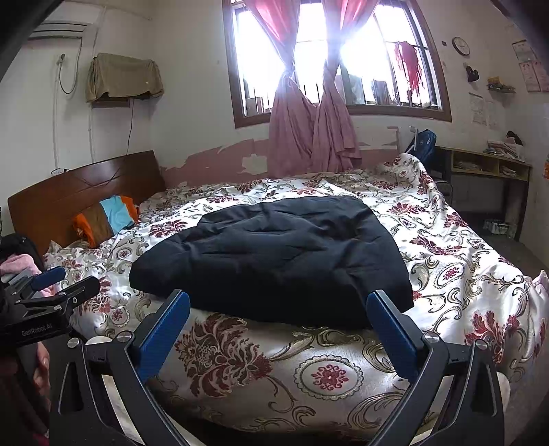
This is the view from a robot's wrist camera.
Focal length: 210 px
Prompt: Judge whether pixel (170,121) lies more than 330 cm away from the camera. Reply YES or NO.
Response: NO

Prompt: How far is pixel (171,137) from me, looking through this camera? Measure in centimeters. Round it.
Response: Roughly 166 cm

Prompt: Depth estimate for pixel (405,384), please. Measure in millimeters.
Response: Roughly 170 mm

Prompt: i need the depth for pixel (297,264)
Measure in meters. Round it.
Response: Roughly 0.30 m

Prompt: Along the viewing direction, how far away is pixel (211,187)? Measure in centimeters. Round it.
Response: Roughly 146 cm

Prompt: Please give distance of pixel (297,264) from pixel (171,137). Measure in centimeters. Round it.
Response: Roughly 193 cm

